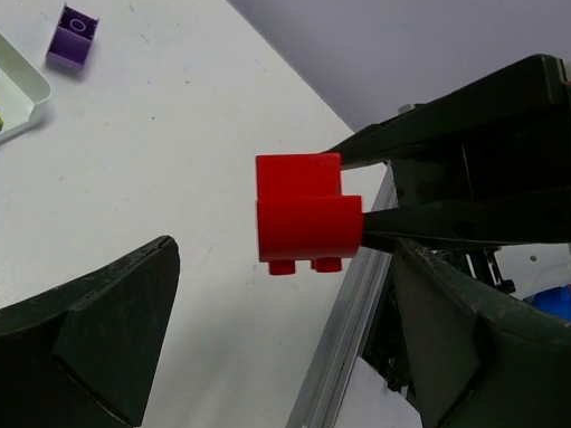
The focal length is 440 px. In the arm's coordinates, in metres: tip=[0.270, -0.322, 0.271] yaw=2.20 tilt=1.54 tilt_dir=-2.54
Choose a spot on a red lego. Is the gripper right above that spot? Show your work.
Red lego: pixel (306, 221)
Going straight down, the gripper lands at: (284, 246)
Offset right in the image ≈ -0.002 m
Offset up in the image ≈ 0.000 m
Image right, in the arm's axes = (cos(yaw), sin(yaw)) = (cos(2.20), sin(2.20)) = (-0.589, 0.808)
Image up, in the arm's axes = (-sin(yaw), cos(yaw)) = (-0.808, -0.589)
Move = offset right × image right + offset up × image up = -0.002 × (-0.589, 0.808) + 0.000 × (-0.808, -0.589) = (0.001, -0.002) m
New position = tip + move = (0.270, -0.322) + (0.001, -0.002) = (0.271, -0.324) m
Length of the move = √(0.001² + (-0.002)²) = 0.002 m
Lined up (within 0.02 m)? 0.002 < 0.02, so yes
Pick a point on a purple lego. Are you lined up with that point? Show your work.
Purple lego: pixel (70, 43)
Going straight down, the gripper lands at: (284, 246)
Offset right in the image ≈ -0.098 m
Offset up in the image ≈ 0.278 m
Image right, in the arm's axes = (cos(yaw), sin(yaw)) = (cos(2.20), sin(2.20)) = (-0.589, 0.808)
Image up, in the arm's axes = (-sin(yaw), cos(yaw)) = (-0.808, -0.589)
Move = offset right × image right + offset up × image up = -0.098 × (-0.589, 0.808) + 0.278 × (-0.808, -0.589) = (-0.167, -0.243) m
New position = tip + move = (0.270, -0.322) + (-0.167, -0.243) = (0.103, -0.565) m
Length of the move = √((-0.167)² + (-0.243)²) = 0.295 m
Lined up (within 0.02 m)? 0.295 ≥ 0.02, so no
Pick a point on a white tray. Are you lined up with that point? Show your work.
White tray: pixel (19, 92)
Going straight down, the gripper lands at: (284, 246)
Offset right in the image ≈ -0.117 m
Offset up in the image ≈ 0.227 m
Image right, in the arm's axes = (cos(yaw), sin(yaw)) = (cos(2.20), sin(2.20)) = (-0.589, 0.808)
Image up, in the arm's axes = (-sin(yaw), cos(yaw)) = (-0.808, -0.589)
Move = offset right × image right + offset up × image up = -0.117 × (-0.589, 0.808) + 0.227 × (-0.808, -0.589) = (-0.115, -0.228) m
New position = tip + move = (0.270, -0.322) + (-0.115, -0.228) = (0.155, -0.550) m
Length of the move = √((-0.115)² + (-0.228)²) = 0.255 m
Lined up (within 0.02 m)? 0.255 ≥ 0.02, so no
